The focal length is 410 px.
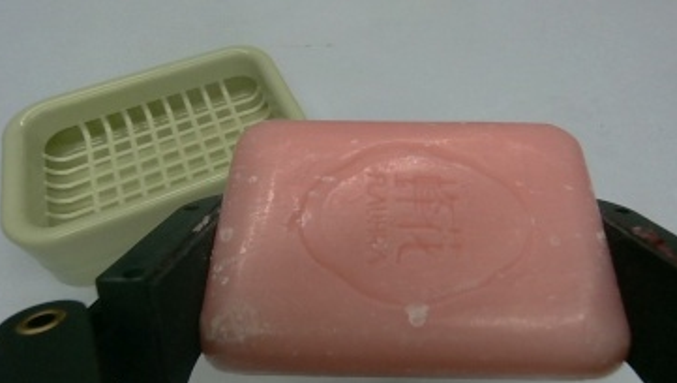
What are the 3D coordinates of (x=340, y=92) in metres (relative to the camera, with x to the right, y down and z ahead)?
(0.001, -0.057, 0.236)

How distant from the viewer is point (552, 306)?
2.62 inches

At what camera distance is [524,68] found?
0.242 meters

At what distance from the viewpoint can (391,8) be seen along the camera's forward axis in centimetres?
28.5

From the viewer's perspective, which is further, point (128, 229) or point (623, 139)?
point (623, 139)

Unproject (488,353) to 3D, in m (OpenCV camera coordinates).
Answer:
(0.025, 0.027, 0.065)

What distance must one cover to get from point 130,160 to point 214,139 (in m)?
0.039

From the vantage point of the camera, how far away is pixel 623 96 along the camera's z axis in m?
0.225

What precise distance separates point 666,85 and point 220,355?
0.923 ft

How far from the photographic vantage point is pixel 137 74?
0.662 ft

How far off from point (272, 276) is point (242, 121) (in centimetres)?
14.8

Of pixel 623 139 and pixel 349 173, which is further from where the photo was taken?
pixel 623 139

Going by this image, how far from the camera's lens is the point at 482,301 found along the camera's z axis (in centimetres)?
6.7

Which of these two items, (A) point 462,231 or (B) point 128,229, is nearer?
(A) point 462,231

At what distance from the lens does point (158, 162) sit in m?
0.190

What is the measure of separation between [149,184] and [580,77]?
24.2 cm

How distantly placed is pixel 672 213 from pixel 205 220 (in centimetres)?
20.5

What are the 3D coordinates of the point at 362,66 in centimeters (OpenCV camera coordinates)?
(1.5, -7.6, 24.9)

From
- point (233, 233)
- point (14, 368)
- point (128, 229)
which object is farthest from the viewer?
point (128, 229)

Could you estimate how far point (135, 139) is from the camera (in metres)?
0.200

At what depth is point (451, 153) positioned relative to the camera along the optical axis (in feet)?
0.266

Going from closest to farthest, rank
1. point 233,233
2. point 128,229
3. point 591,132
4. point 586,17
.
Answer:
point 233,233 → point 128,229 → point 591,132 → point 586,17
